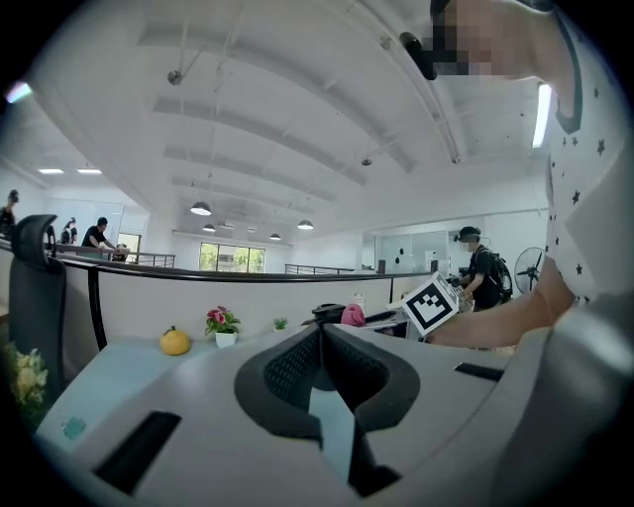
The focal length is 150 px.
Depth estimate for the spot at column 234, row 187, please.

4.42m.

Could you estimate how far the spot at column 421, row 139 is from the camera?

2.24m.

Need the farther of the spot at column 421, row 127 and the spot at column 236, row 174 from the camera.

The spot at column 236, row 174.

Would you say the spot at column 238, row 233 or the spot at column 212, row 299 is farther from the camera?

The spot at column 238, row 233.

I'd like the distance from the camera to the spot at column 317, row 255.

5.62m.

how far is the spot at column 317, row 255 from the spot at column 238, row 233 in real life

3.28m.

